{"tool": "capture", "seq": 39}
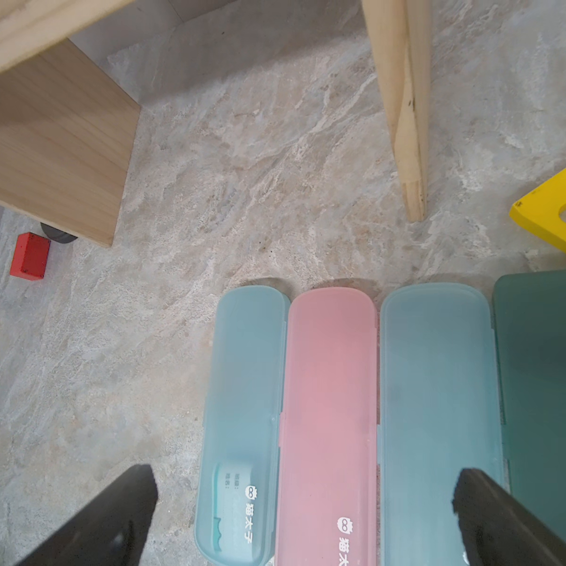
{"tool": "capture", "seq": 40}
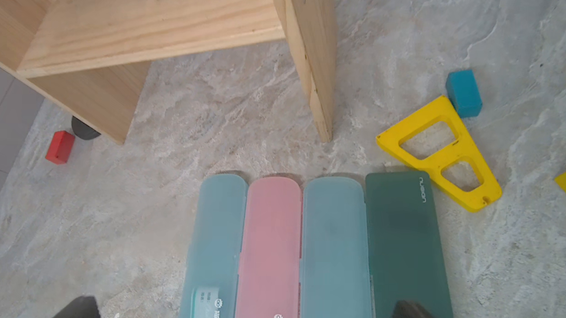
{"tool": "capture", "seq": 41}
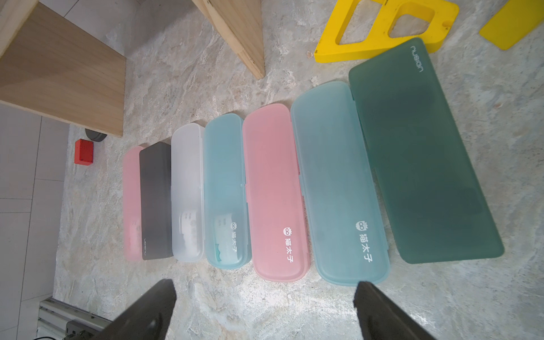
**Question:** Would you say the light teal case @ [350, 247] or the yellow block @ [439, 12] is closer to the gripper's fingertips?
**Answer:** the light teal case

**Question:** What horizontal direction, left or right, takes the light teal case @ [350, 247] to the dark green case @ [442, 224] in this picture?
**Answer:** right

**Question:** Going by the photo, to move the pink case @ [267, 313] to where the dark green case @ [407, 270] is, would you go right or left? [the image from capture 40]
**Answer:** right

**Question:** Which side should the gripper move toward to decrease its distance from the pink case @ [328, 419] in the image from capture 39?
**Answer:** right

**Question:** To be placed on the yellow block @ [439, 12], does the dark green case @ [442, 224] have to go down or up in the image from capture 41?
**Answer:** up

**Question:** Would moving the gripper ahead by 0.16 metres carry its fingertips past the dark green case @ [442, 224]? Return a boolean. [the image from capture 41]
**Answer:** true

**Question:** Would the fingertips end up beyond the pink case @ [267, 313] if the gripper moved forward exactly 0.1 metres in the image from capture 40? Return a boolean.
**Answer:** false

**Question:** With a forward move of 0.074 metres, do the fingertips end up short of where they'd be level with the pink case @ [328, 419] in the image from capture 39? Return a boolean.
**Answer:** true

